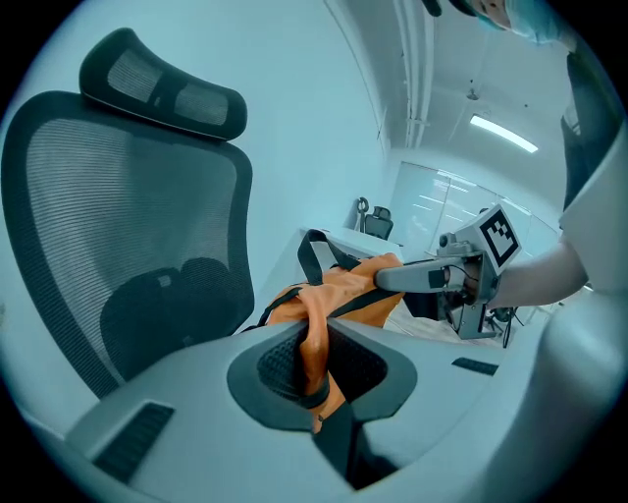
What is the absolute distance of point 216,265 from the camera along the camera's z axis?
1.068ft

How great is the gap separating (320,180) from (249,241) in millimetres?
634

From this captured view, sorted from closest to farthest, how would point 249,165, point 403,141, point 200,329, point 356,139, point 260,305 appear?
point 200,329, point 249,165, point 260,305, point 356,139, point 403,141

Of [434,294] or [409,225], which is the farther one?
[409,225]

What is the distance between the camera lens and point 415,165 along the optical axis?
282.9 centimetres

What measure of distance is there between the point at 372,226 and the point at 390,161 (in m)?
2.050

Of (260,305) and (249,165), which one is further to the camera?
(260,305)

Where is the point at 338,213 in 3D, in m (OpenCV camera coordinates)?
(0.229, -0.327, 1.420)

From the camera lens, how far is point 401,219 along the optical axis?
314.9 centimetres

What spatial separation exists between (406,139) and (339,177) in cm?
291.5

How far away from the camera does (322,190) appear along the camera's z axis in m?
1.026

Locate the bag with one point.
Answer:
(343,290)

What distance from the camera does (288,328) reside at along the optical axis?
88mm

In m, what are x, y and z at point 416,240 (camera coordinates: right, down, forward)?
(2.373, -0.158, 3.054)

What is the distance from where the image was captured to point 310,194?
922 mm

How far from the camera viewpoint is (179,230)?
259mm

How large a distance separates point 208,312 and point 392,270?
1.321 feet

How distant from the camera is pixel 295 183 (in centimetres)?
76.6
